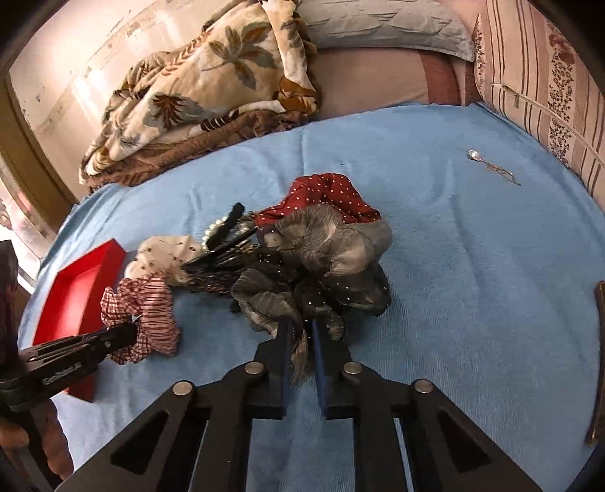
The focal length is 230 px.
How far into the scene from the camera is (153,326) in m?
0.157

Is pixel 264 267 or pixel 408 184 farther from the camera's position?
pixel 408 184

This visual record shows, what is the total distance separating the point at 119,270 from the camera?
0.269m

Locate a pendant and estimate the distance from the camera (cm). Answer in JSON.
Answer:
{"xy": [475, 155], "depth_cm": 22.1}

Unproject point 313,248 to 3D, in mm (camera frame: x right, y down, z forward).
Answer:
(8, -7, 127)

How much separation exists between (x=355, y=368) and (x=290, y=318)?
0.048m

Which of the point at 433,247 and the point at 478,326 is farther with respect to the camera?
the point at 433,247

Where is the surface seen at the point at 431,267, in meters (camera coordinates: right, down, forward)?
(0.104, 0.004, 0.161)

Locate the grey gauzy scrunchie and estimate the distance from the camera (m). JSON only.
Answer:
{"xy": [333, 246], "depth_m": 0.124}

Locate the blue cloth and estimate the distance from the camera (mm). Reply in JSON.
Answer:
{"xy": [453, 265], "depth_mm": 155}

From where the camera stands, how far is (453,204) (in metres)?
0.191

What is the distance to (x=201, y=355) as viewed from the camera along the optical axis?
168 mm

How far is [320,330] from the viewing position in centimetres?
10.3

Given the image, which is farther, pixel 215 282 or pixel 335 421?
pixel 215 282

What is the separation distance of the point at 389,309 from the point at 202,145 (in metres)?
0.485

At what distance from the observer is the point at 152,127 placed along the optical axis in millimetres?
369

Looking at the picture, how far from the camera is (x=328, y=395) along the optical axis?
6.7 centimetres

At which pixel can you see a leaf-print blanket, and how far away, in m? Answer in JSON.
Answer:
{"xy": [208, 94], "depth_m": 0.340}

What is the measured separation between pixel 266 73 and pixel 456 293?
0.475 meters

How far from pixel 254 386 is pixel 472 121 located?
516 millimetres

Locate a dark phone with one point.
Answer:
(601,372)

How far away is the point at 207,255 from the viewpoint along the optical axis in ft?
0.590
